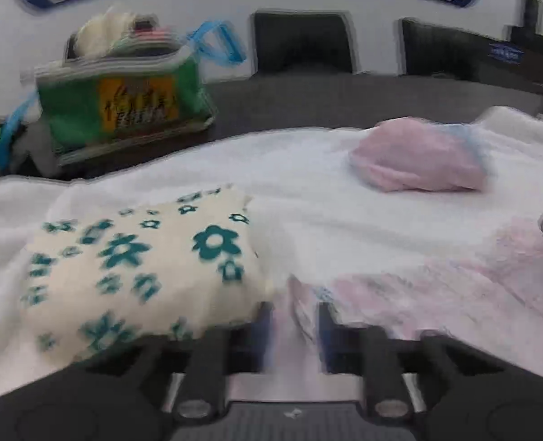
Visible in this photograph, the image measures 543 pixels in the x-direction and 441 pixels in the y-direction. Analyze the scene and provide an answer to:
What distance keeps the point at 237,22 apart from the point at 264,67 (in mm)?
957

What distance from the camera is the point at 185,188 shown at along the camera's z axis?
390 mm

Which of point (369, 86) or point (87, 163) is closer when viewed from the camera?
point (87, 163)

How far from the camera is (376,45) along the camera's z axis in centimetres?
236.7

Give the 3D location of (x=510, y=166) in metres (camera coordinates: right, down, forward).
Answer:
(0.372, -0.088, 0.430)

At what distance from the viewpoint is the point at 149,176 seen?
1.334 ft

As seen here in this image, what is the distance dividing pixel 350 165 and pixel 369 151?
3.0 cm

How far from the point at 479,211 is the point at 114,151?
21.14 inches

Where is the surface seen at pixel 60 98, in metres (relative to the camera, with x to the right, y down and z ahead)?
(-0.342, -0.197, 0.441)

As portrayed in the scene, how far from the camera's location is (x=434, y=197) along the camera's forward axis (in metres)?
0.359

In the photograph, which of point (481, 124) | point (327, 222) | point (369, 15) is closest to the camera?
point (327, 222)

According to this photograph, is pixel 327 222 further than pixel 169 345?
Yes

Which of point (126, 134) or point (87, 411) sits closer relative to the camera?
point (87, 411)

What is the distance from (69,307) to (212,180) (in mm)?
268

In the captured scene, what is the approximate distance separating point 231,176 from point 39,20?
7.873ft

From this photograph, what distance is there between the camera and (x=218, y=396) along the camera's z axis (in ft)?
0.214

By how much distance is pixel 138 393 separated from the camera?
63mm

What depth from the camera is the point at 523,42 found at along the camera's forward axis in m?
2.252

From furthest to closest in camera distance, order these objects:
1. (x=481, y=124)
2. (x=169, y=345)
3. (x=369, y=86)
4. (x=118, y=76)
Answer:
(x=369, y=86)
(x=481, y=124)
(x=118, y=76)
(x=169, y=345)

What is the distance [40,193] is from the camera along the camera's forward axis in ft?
1.051

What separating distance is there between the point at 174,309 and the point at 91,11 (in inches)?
96.65

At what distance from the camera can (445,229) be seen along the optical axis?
302 millimetres

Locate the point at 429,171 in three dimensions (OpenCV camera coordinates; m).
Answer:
(0.194, -0.062, 0.382)
